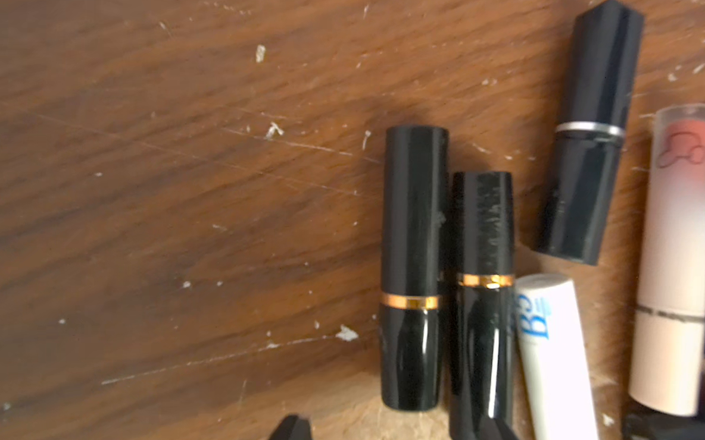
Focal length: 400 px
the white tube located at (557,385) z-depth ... 12.1 centimetres
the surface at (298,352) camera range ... 13.9 centimetres
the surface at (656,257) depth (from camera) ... 12.4 centimetres
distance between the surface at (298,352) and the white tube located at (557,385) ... 8.3 centimetres
